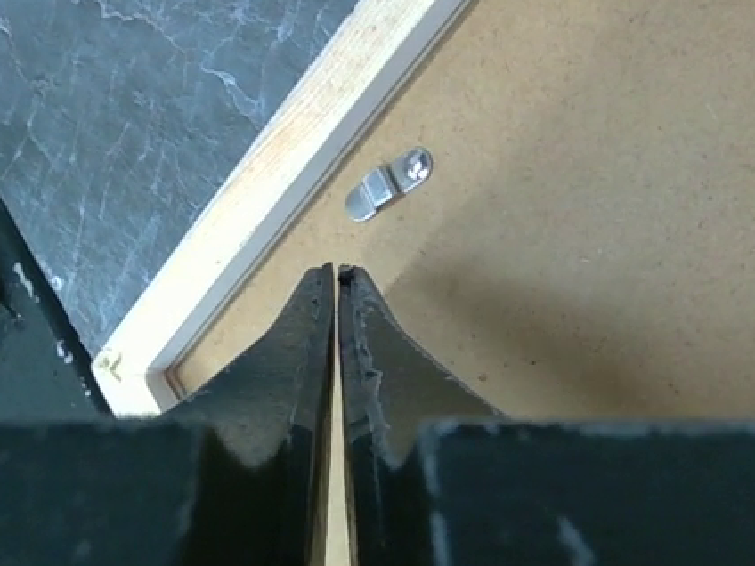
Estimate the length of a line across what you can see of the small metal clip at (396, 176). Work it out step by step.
Real size ≈ 2.2 cm
Endpoints: (348, 210), (430, 154)
Size in pixels = sqrt((430 - 348)^2 + (210 - 154)^2) = 99 px
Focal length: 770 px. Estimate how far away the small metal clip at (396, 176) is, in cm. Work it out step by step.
Depth = focal length * real size / size in pixels = 770 * 2.2 / 99 = 17.1 cm
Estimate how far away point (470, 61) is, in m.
0.156
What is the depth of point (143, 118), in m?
0.230
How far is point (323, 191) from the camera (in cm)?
17.5
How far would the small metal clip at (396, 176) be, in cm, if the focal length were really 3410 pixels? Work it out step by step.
Depth = focal length * real size / size in pixels = 3410 * 2.2 / 99 = 75.8 cm
